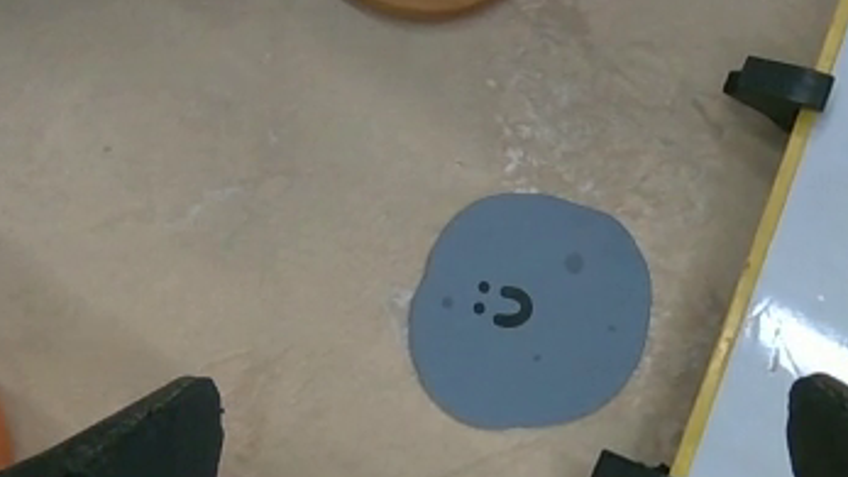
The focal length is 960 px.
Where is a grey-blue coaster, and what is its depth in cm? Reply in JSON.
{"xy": [529, 321], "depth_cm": 34.0}
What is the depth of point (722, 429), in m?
0.321
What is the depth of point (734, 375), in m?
0.324
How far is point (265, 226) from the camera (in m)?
0.323
